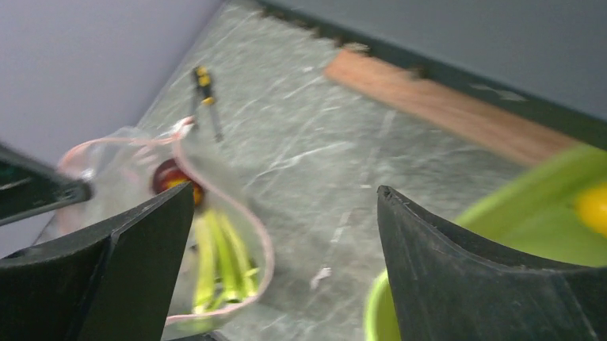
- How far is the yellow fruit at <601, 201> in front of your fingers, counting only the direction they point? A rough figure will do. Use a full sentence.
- Along the tool axis, the yellow fruit at <601, 201> sits beyond the tool tip by 0.08m.
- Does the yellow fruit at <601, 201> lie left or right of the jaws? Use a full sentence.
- Relative to the gripper, the yellow fruit at <601, 201> is on the right.
